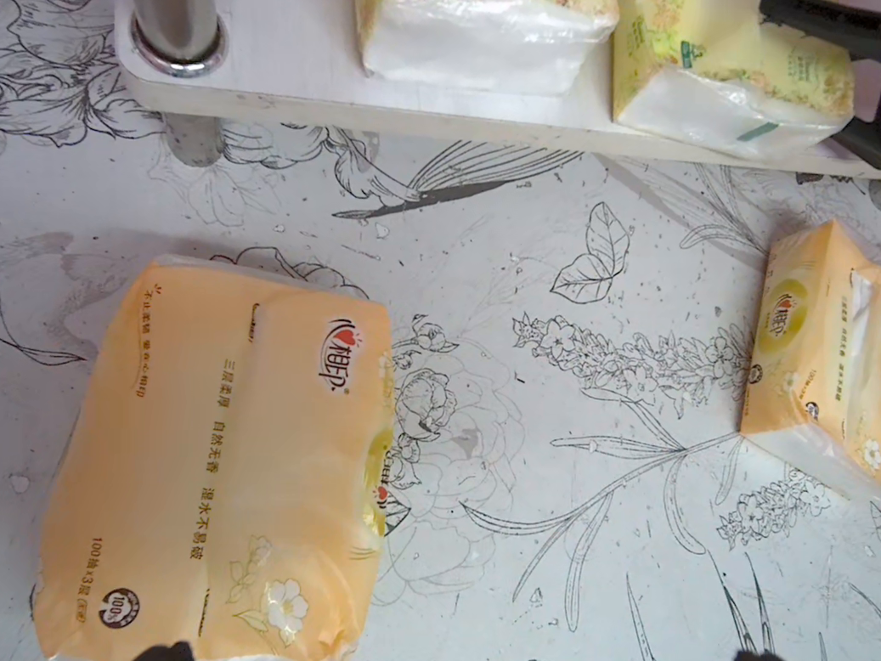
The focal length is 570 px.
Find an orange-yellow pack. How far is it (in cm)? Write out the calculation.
Pixel: (215, 478)
Opposite edges: (63, 460), (385, 516)
Size in the image = sqrt((385 - 63)**2 + (516 - 460)**2) = 327 px
Real size ~ 10.7 cm
Distance = focal length * real size / size in the image = 570 * 10.7 / 327 = 18.7 cm
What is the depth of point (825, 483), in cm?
33.2
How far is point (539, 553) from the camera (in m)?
0.27
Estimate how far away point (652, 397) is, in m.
0.31
